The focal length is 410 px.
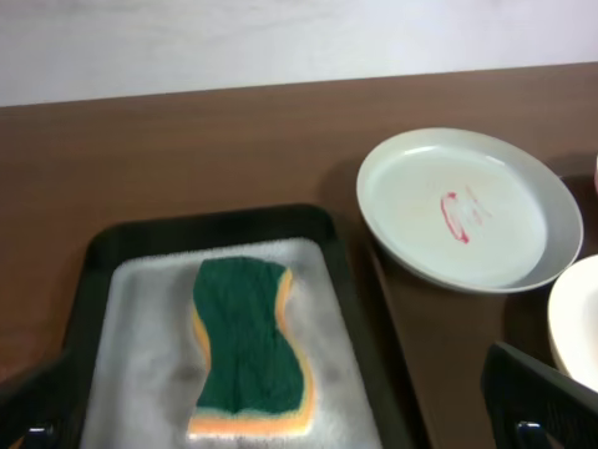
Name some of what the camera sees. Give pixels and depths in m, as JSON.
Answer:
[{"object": "green plate", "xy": [469, 208], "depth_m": 0.373}]

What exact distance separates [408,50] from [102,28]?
0.428m

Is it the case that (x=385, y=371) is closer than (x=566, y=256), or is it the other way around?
(x=385, y=371)

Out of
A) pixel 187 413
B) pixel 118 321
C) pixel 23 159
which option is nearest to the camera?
pixel 187 413

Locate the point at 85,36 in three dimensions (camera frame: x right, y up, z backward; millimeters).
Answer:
(-280, 245, -517)

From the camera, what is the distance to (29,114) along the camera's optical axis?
535mm

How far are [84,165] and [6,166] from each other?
8.8 centimetres

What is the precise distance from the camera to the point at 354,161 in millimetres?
456

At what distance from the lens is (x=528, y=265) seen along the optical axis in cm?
33.6

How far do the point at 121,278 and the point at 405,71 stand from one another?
0.519 m

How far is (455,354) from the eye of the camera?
279 millimetres

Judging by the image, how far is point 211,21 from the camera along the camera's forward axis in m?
0.533

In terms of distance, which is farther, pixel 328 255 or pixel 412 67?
pixel 412 67

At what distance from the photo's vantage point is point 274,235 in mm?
352

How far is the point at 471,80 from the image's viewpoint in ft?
2.036

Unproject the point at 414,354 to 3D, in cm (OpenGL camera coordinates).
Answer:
(7.9, -8.9, -27.8)

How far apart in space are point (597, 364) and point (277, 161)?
0.332m

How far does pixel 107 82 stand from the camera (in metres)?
0.561
